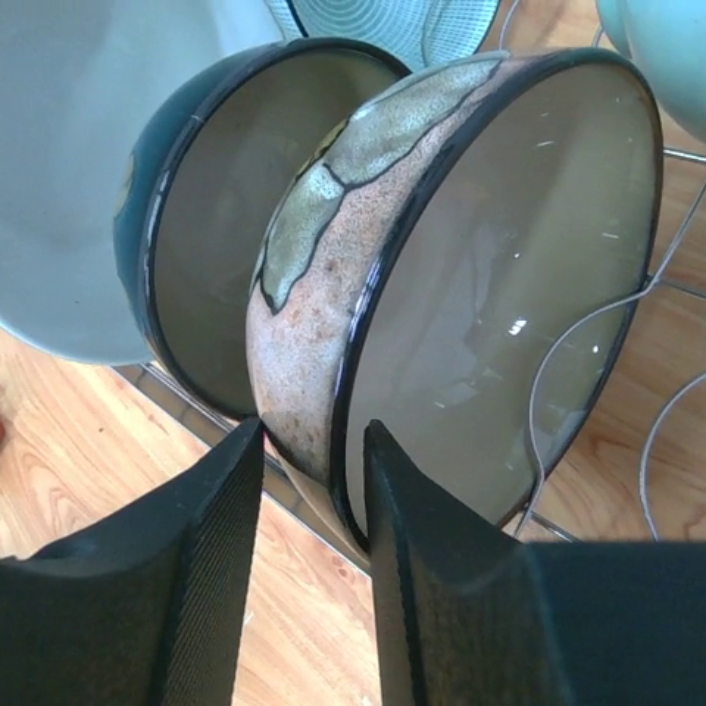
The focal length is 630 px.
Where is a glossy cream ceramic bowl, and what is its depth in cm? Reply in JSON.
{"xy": [462, 224], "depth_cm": 17.3}
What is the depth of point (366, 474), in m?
0.123
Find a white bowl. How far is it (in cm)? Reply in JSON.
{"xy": [43, 77], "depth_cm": 22.0}
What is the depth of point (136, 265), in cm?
16.7
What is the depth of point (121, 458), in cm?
36.7
